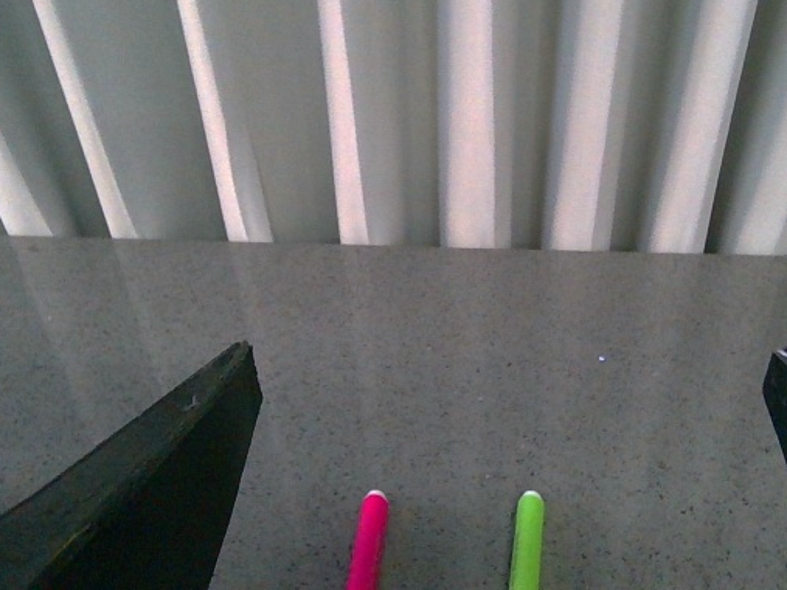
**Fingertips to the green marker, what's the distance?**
31.6cm.

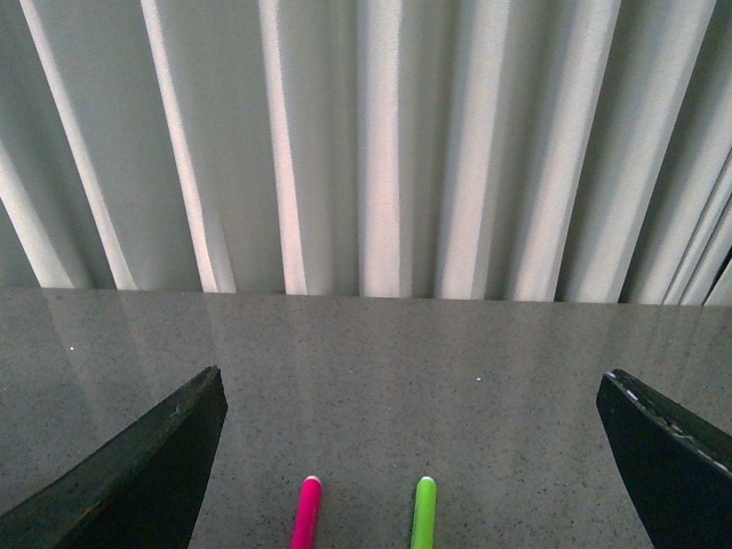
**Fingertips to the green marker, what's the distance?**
30.0cm.

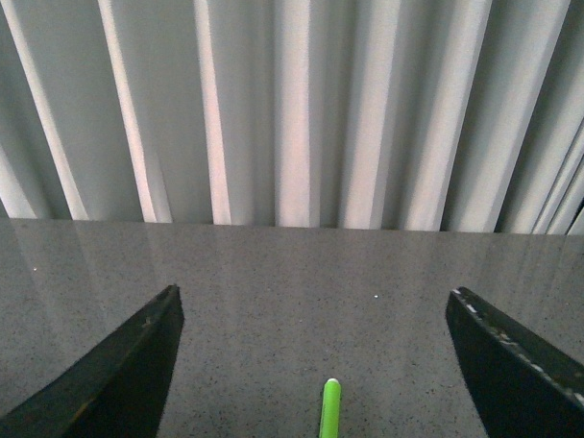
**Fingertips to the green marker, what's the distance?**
30.8cm.

